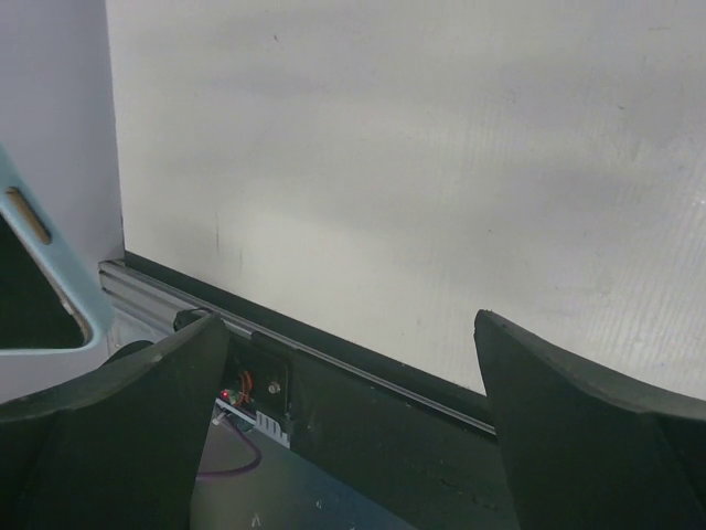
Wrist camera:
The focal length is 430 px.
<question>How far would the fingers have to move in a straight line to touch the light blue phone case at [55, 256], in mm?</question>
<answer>97</answer>
